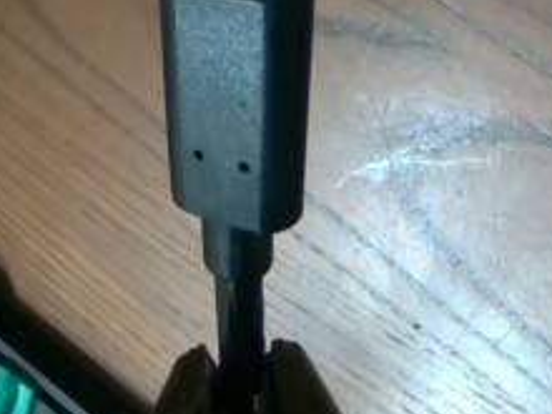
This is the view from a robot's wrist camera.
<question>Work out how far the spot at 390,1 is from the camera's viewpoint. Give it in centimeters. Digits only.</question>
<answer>25.7</answer>
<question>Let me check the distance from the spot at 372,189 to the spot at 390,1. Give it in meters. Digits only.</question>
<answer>0.063</answer>
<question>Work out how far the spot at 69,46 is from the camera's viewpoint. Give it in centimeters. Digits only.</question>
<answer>32.7</answer>
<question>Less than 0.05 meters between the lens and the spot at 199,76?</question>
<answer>No.</answer>
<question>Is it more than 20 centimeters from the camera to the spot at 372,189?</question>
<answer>Yes.</answer>
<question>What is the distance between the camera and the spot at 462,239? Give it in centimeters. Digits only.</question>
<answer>26.9</answer>
